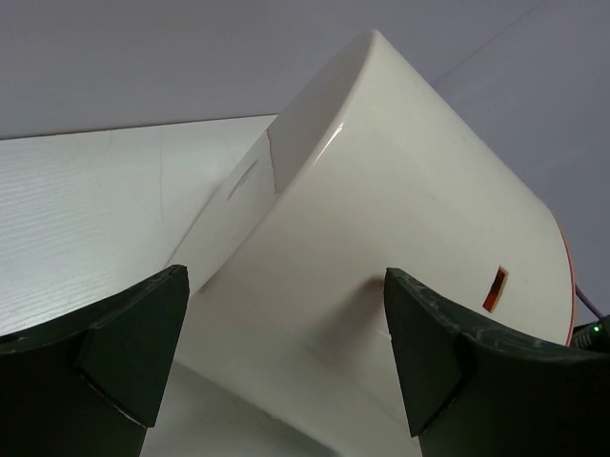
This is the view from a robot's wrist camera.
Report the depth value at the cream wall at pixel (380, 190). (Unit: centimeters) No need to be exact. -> Measured from the camera, the cream wall at pixel (380, 190) is 15 cm away.
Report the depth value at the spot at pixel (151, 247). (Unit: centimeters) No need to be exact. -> Measured from the camera, the spot at pixel (151, 247) is 33 cm away.
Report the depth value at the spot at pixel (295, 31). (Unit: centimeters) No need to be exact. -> Measured from the camera, the spot at pixel (295, 31) is 36 cm away.
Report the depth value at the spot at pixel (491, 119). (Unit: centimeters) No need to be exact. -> Measured from the camera, the spot at pixel (491, 119) is 70 cm away.
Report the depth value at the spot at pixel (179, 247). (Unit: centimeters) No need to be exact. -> Measured from the camera, the spot at pixel (179, 247) is 32 cm away.
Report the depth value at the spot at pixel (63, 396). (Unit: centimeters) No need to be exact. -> Measured from the camera, the spot at pixel (63, 396) is 7 cm away.
